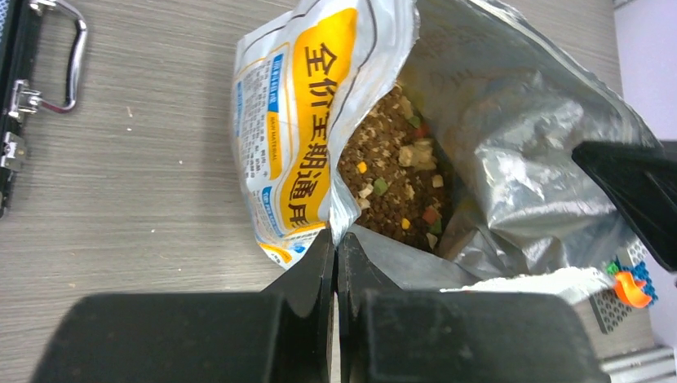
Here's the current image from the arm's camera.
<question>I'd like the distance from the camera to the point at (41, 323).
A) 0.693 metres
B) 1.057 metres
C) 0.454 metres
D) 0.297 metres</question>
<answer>D)</answer>
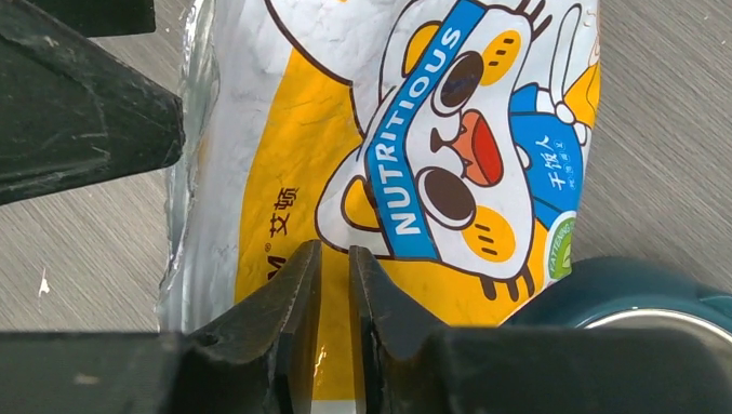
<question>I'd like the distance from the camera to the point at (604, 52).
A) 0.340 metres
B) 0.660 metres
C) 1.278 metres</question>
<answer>A)</answer>
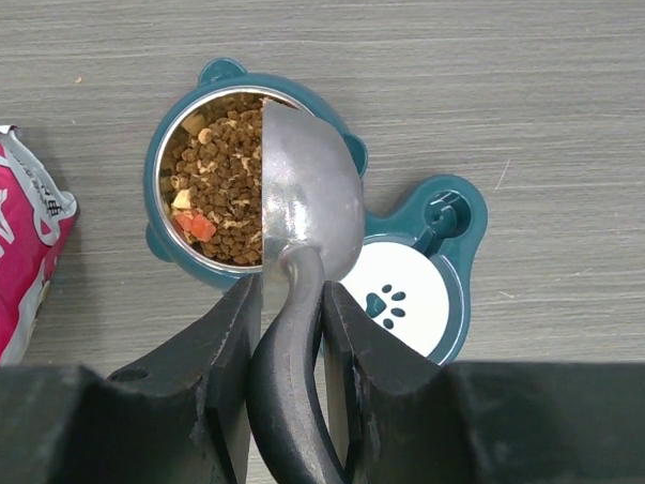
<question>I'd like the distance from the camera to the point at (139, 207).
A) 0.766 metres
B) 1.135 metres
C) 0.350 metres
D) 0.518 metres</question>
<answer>C)</answer>
